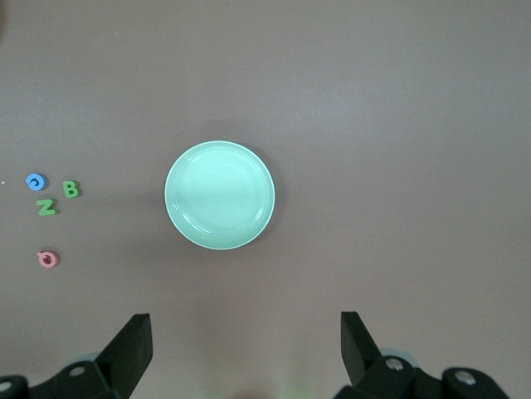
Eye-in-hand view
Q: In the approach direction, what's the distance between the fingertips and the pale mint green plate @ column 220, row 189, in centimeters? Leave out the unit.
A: 44
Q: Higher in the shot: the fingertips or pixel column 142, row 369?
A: the fingertips
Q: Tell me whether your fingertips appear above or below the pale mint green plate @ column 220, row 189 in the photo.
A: below
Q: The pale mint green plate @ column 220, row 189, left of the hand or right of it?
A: left
